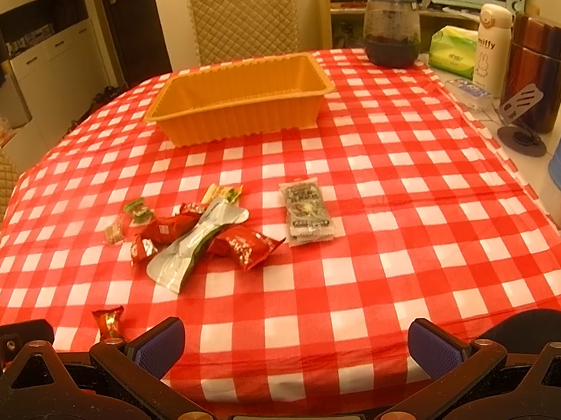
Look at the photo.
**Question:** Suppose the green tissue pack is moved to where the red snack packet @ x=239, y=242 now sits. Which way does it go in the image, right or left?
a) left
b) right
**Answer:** a

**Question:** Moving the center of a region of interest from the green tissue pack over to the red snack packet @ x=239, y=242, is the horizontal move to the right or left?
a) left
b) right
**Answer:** a

